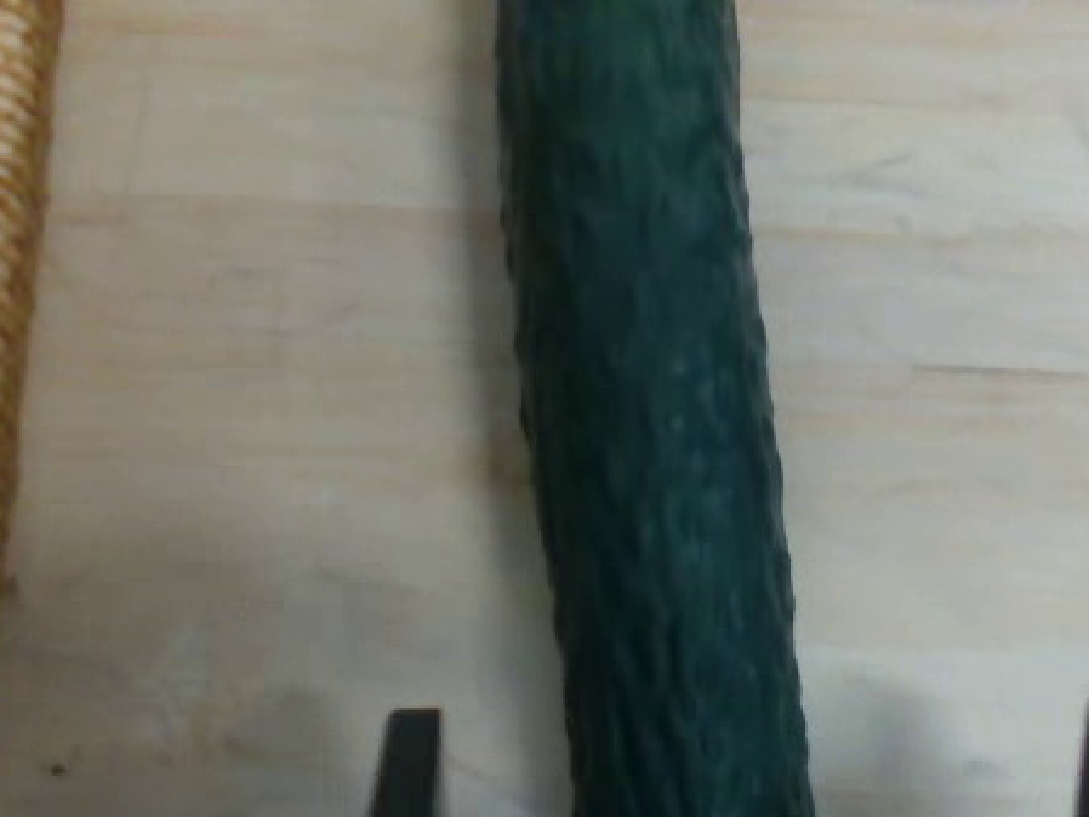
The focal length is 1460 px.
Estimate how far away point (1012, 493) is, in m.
0.243
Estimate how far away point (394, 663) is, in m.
0.233
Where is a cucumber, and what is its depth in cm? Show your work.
Position in the image: (648, 486)
Opposite edges: (536, 500), (780, 473)
Apparent size = √((780 - 536)² + (500 - 473)²) = 245 px
Real size ≈ 3.6 cm
Depth = focal length × real size / apparent size = 1460 × 3.6 / 245 = 21.5 cm
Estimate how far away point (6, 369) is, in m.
0.167
